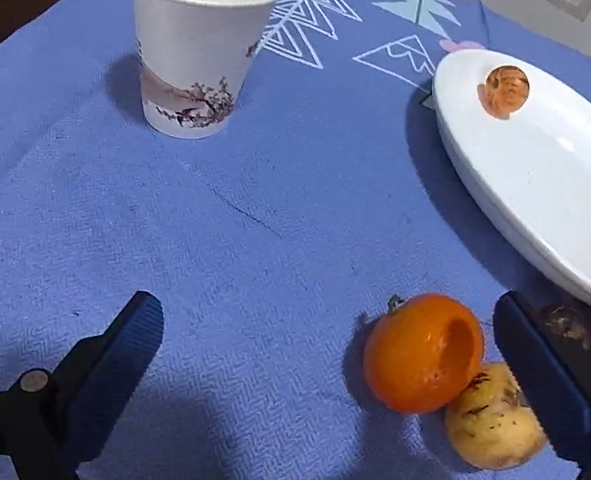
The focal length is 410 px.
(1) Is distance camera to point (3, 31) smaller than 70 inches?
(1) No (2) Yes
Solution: 2
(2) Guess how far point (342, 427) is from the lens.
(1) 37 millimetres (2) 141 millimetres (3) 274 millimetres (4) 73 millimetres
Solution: 2
